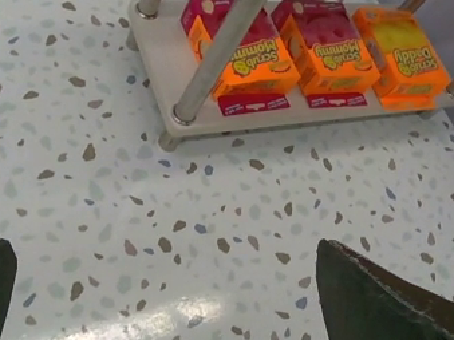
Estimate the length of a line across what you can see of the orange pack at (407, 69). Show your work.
Real size: about 15.4 cm
Endpoints: (389, 9), (419, 108)
Apparent size = sqrt((419 - 389)^2 + (108 - 9)^2) = 103 px
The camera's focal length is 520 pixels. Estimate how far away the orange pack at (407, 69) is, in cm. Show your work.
Depth = focal length * real size / apparent size = 520 * 15.4 / 103 = 77.7 cm
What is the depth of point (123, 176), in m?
0.610
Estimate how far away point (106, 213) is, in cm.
57.9
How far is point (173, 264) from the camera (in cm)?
57.7
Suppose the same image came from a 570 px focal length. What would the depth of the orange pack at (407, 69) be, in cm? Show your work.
Depth = focal length * real size / apparent size = 570 * 15.4 / 103 = 85.2 cm
